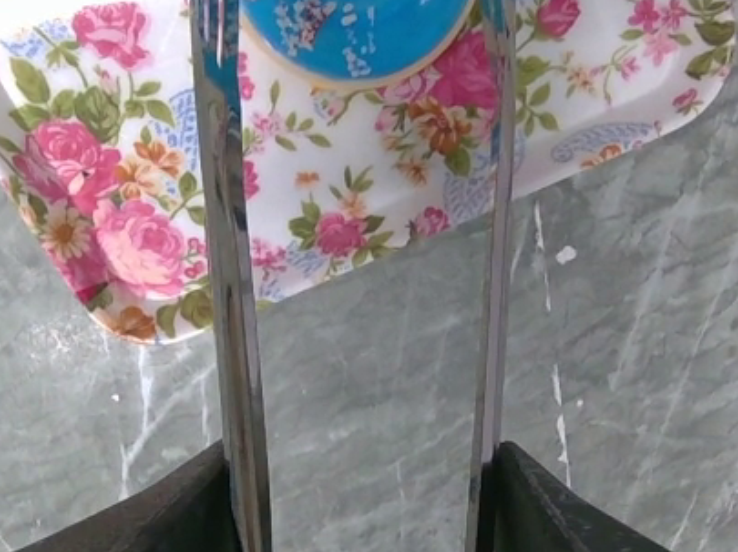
The approach depth from the fingertips to the blue donut at (356, 6) is about 9.9 cm.
The side offset from the fingertips to the blue donut at (356, 6) works out to 0.6 cm to the left.
To line up with the floral tray at (48, 30), the gripper must shift left.
The z-distance from the camera to the floral tray at (48, 30) is 19.4 cm.
